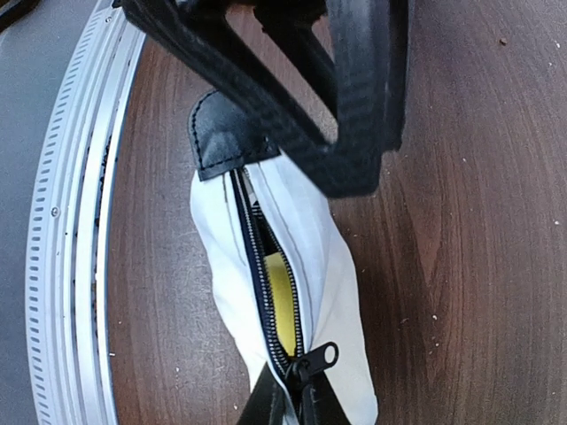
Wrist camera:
Operator: what's the real distance the surface at (316, 398) to the surface at (298, 34)
Answer in mm. Reply in plain English.
Robot: Straight line: 120 mm.
Operator: Which is nearer in depth, the surface at (298, 34) or the surface at (103, 45)? Reply in plain English.
Robot: That would be the surface at (298, 34).
Operator: camera to the surface at (100, 50) distance pls
Answer in mm. Reply in plain English.
Robot: Looks like 301 mm.
Operator: What is the depth separation between the surface at (82, 277) and the surface at (75, 71), the farther of the two? Answer in mm. Reply in plain English.
Robot: About 64 mm further away.
Operator: From the surface at (75, 71), how far is the surface at (137, 181)? Answer in mm. Reply in plain English.
Robot: About 219 mm apart.
Operator: Which one is closer up, the surface at (137, 181) or the surface at (316, 398)? Reply in plain English.
Robot: Looks like the surface at (316, 398).
Operator: How distant is the surface at (82, 277) from the surface at (103, 45)? Answer in mm. Reply in plain English.
Robot: They're about 293 mm apart.
